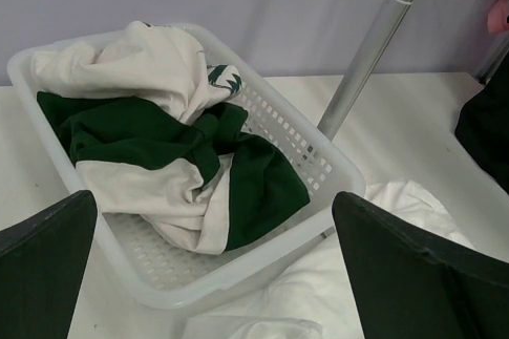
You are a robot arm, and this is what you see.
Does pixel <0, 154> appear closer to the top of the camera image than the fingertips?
Yes.
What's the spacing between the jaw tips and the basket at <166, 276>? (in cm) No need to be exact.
About 29 centimetres from the basket at <166, 276>.
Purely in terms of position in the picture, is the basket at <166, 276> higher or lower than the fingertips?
The basket at <166, 276> is lower in the picture.
